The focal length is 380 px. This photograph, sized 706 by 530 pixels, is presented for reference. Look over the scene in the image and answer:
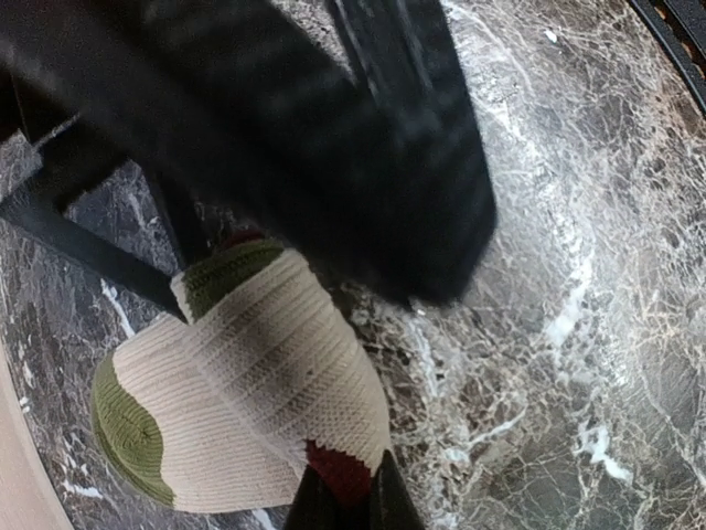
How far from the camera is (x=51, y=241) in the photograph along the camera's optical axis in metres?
0.089

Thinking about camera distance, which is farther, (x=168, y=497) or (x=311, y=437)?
(x=168, y=497)

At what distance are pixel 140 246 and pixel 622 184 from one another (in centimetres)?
16.8

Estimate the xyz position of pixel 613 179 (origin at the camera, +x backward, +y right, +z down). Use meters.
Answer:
(-0.091, 0.080, -0.026)

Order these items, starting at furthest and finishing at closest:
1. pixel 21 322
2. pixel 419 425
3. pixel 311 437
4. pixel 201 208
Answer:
pixel 21 322 > pixel 201 208 > pixel 419 425 > pixel 311 437

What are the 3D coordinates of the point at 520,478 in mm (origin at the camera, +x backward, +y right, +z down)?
(-95, 54, 65)

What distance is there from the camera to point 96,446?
140mm

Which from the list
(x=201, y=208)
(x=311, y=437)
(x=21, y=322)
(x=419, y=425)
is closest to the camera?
(x=311, y=437)

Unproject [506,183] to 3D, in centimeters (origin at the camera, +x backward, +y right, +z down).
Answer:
(-10.0, 4.7, -2.4)

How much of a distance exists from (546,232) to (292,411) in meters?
0.082

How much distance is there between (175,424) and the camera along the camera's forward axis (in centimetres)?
12.0

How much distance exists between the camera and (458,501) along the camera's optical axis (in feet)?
0.327

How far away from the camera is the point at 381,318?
10.8cm

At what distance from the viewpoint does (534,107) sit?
3.85 inches

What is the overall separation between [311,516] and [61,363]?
0.157 metres

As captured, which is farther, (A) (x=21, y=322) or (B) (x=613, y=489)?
(A) (x=21, y=322)

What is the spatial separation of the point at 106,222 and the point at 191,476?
0.355ft

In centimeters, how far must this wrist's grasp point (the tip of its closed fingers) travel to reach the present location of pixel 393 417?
2.1

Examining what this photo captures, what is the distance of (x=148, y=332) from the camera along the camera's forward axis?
125mm

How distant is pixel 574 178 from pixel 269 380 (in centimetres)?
9.9

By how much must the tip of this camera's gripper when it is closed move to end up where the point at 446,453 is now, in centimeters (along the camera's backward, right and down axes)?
(-0.9, 2.8, 0.2)

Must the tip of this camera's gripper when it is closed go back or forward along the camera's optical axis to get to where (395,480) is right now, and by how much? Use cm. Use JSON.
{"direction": "back", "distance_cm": 1.8}

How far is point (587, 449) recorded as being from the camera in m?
0.090

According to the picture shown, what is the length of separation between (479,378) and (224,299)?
0.237 feet

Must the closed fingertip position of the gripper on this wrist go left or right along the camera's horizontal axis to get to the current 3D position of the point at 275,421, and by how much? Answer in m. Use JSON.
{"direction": "left", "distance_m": 0.018}

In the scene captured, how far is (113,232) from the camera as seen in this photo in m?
0.137
